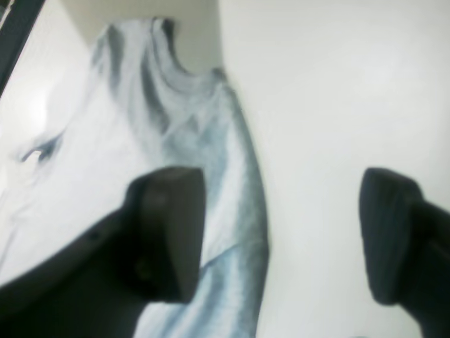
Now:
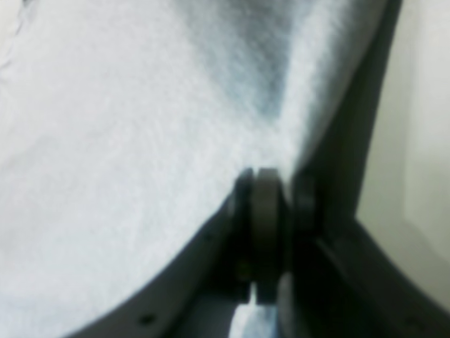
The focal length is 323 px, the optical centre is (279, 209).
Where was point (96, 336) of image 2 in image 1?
on the gripper
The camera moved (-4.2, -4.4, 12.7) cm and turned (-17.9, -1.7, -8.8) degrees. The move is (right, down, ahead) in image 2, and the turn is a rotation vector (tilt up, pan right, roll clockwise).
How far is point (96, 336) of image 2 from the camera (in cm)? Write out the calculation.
Match in image 1: it moves with the camera, so can't triangulate
Estimated depth ≈ 5.5 cm
